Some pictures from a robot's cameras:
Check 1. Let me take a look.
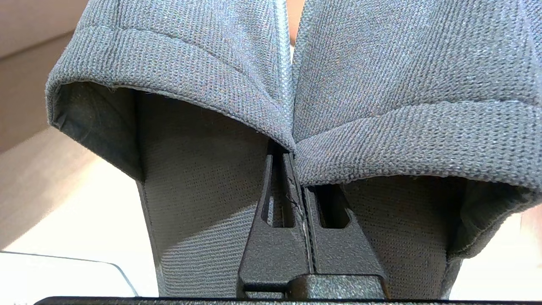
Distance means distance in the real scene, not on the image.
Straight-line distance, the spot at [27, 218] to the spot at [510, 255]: 1335 millimeters.
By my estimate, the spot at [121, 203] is 743 millimeters from the camera.
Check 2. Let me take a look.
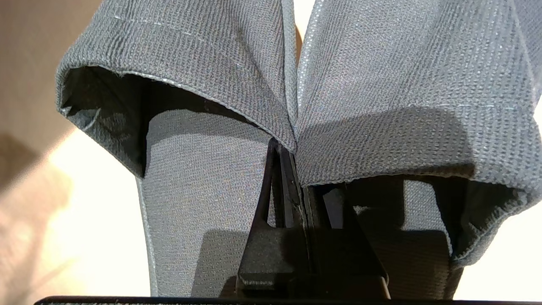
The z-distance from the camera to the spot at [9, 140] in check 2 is 307 millimeters.
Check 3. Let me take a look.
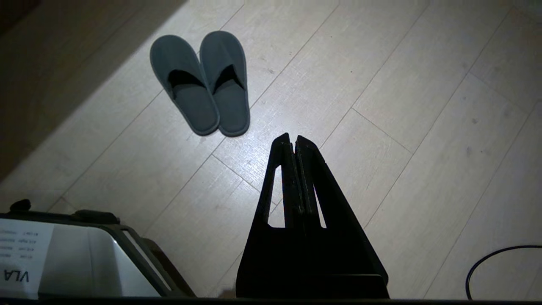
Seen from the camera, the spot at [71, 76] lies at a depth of 661 millimeters.
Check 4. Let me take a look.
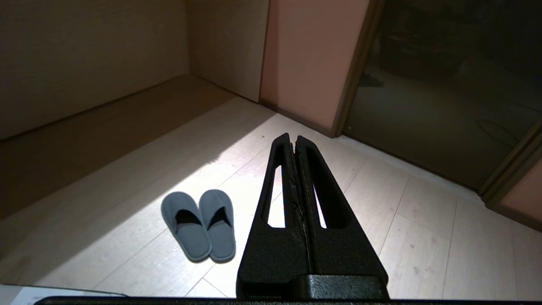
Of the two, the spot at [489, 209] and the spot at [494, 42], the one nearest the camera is the spot at [494, 42].
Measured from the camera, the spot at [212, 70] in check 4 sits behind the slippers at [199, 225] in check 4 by 709 millimeters.
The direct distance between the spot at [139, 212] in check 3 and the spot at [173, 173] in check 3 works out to 116 millimeters.
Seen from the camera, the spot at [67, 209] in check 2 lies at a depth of 280 millimeters.
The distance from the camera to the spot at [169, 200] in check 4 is 931 millimeters.
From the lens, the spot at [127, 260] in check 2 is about 258 millimeters away.
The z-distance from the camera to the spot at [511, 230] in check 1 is 854 millimeters.
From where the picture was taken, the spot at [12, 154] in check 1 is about 776 millimeters away.
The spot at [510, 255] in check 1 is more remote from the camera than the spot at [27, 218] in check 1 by 107 millimeters.
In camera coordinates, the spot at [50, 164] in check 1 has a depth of 777 millimeters.
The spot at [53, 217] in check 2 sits 286 millimeters from the camera.
